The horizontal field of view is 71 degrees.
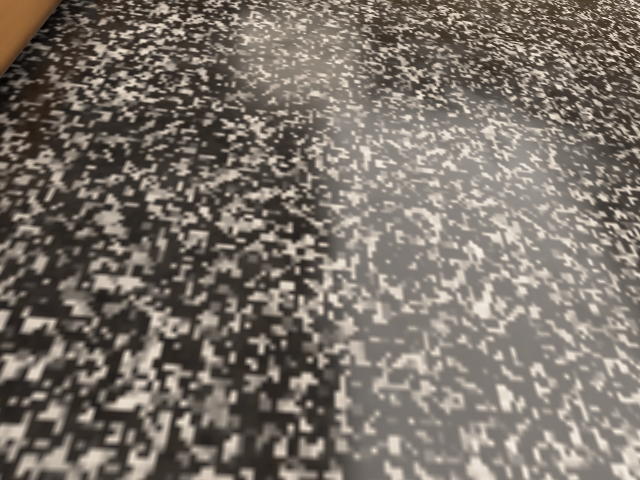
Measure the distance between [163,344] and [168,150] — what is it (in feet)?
0.436

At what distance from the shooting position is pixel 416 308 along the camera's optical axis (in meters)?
0.238

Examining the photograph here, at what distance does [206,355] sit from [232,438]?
0.127ft

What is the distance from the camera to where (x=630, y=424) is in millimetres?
215

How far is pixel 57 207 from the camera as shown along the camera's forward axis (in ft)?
0.796

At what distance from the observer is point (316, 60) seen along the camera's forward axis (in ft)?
1.230

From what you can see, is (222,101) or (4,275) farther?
(222,101)

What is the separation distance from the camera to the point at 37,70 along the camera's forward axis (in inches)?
12.27

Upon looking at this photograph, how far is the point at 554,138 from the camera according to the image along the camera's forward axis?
357 millimetres

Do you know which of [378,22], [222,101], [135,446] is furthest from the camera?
[378,22]

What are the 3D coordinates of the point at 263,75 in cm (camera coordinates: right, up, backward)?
(-4.4, 12.9, -35.0)

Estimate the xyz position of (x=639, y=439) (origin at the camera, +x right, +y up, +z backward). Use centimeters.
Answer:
(15.2, -9.5, -21.1)

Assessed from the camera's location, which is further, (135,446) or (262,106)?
(262,106)

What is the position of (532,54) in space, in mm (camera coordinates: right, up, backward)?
(211, 184, -443)

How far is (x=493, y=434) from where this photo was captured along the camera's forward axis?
202 millimetres

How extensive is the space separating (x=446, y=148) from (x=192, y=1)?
268 millimetres

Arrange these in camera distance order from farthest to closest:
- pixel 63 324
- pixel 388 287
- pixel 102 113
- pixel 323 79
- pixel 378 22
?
pixel 378 22
pixel 323 79
pixel 102 113
pixel 388 287
pixel 63 324

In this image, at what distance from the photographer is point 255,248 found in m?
0.246

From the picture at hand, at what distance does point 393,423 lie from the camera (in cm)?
19.9

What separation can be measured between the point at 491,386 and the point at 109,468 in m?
0.171

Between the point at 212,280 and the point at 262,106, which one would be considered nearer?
the point at 212,280

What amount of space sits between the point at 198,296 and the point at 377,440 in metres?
0.108
